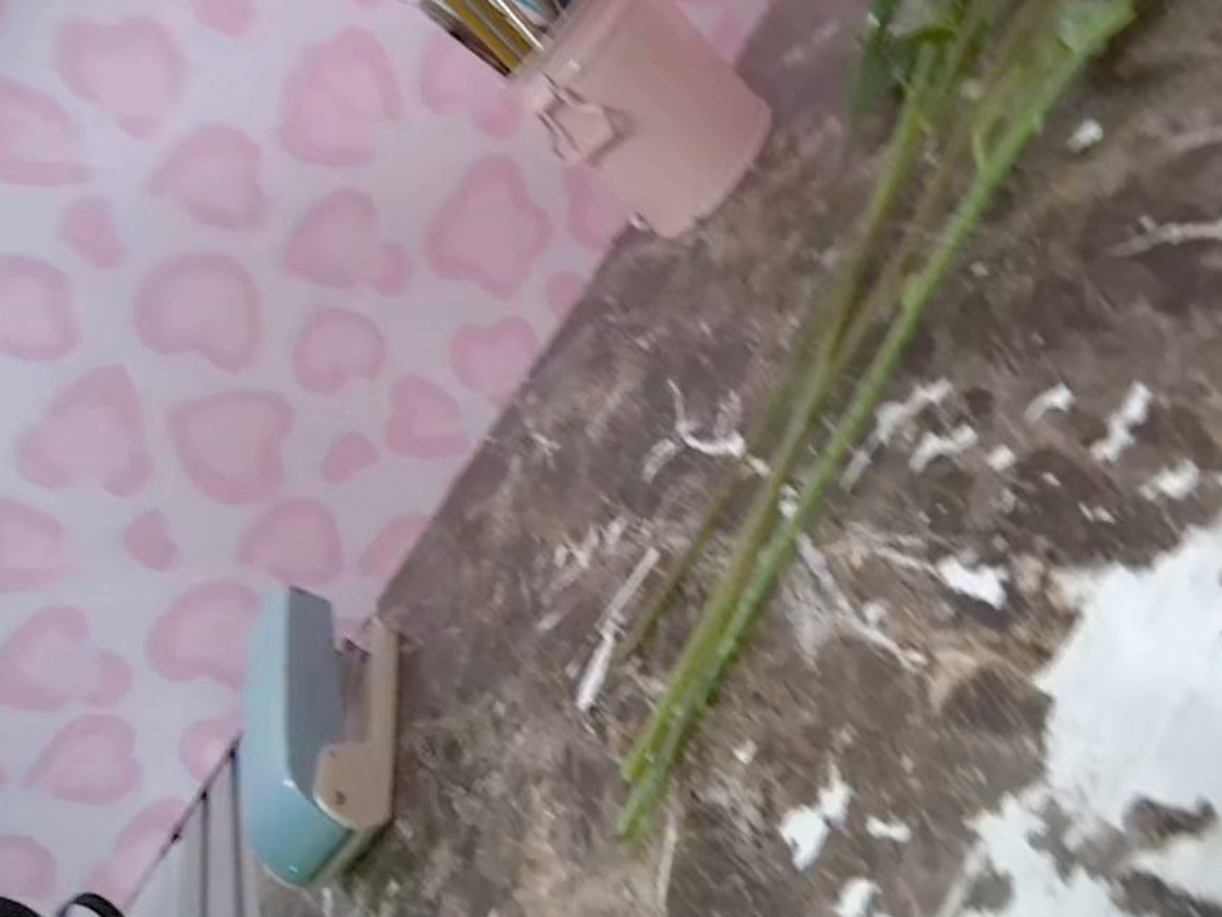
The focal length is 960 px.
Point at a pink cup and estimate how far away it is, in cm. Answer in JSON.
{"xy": [639, 97], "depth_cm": 48.4}
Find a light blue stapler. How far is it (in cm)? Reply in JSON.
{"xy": [315, 769], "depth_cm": 40.4}
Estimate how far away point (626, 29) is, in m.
0.47
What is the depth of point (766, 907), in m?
0.23
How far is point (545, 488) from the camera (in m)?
0.48
